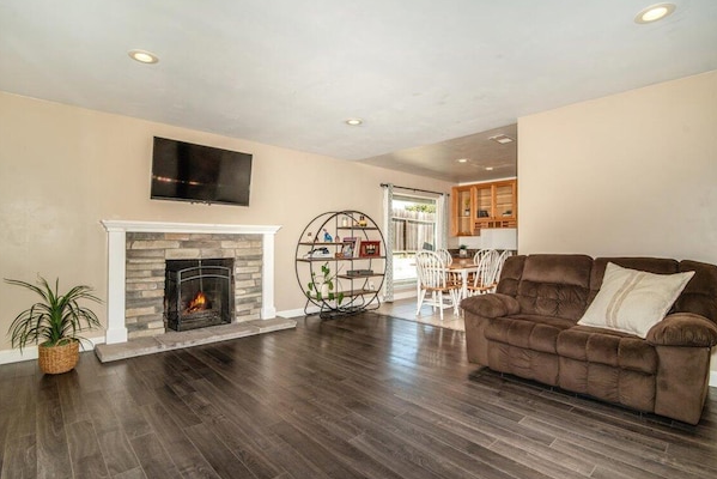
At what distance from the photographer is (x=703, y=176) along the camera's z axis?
2923 millimetres

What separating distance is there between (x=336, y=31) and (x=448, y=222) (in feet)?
20.4

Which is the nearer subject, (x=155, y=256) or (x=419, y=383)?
(x=419, y=383)

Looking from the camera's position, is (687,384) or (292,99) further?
(292,99)

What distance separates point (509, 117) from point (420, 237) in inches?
160

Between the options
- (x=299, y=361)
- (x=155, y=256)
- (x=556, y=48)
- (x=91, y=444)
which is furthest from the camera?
(x=155, y=256)

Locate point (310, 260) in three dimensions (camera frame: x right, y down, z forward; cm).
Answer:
(-70, 31, 523)

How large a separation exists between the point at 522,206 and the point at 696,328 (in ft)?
6.71

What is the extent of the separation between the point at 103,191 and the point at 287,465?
3.47m

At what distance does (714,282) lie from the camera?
2568 millimetres

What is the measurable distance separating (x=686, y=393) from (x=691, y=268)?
1.00 m

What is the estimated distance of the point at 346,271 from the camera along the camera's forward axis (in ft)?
20.0

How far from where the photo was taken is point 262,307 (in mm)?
4935

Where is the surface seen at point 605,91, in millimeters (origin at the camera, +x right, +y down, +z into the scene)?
(2201, -1321, 3225)

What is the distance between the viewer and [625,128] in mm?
3266

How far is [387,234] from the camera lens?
6755mm

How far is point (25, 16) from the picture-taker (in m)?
2.12

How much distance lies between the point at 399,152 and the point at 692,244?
143 inches

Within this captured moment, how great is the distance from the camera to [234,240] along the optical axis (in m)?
4.66

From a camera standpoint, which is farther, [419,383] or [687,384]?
[419,383]

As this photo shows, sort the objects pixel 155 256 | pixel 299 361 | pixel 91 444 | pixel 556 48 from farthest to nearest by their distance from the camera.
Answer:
pixel 155 256, pixel 299 361, pixel 556 48, pixel 91 444

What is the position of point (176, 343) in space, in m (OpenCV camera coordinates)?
(-1.93, 1.10, 3.78)

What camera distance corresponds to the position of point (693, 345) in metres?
2.13
